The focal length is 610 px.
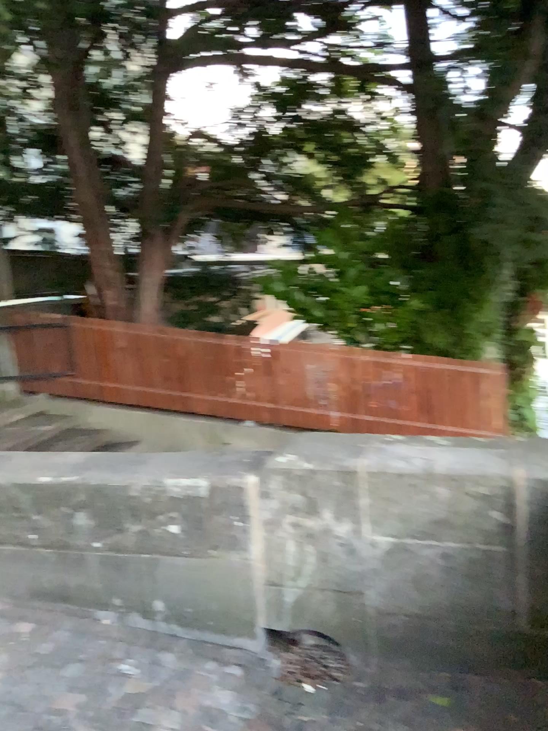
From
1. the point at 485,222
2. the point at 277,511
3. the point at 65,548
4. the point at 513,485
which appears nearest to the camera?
the point at 513,485

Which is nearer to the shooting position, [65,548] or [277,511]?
[277,511]

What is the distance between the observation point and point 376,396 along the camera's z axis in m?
2.71

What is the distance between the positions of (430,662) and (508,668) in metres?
0.27

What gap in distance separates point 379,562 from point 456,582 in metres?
0.29

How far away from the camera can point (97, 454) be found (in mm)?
3061

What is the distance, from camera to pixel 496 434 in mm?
2490

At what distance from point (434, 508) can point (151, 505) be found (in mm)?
1186

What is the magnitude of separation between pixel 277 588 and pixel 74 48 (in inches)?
127

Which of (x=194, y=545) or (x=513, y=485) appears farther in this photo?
(x=194, y=545)

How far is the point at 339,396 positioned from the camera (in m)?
2.77

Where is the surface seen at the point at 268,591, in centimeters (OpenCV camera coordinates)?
(-2, 96, 251)

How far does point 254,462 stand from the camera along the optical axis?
2.51 m

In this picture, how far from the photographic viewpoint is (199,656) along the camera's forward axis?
2494mm

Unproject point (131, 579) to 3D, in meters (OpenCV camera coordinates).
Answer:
(-0.63, 0.98, 2.69)

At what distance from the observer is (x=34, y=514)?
9.23 ft

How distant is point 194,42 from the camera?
145 inches

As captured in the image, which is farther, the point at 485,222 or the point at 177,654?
the point at 485,222

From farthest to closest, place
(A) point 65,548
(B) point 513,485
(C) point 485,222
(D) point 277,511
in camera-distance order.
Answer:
(C) point 485,222 → (A) point 65,548 → (D) point 277,511 → (B) point 513,485

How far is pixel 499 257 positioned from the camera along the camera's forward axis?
3.57m

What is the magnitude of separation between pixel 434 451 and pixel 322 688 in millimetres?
991

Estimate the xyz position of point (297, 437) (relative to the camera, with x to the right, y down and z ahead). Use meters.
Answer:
(0.11, 0.36, 2.75)

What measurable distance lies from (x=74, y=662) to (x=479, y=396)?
1985 millimetres
